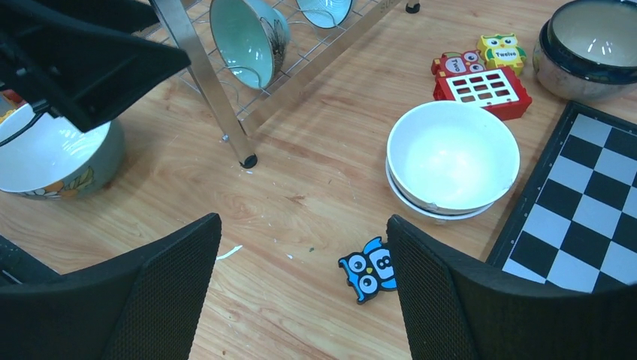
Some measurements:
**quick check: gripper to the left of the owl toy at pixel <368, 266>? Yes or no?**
Yes

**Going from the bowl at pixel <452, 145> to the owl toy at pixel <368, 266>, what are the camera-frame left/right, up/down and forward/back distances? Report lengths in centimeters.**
Left: 9.0 cm / down: 12.4 cm / back: 1.0 cm

